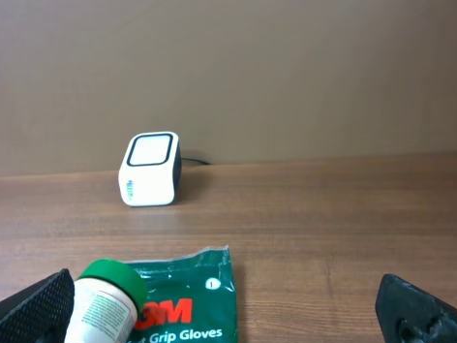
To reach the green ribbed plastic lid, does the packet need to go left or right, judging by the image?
left
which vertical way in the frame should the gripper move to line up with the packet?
down
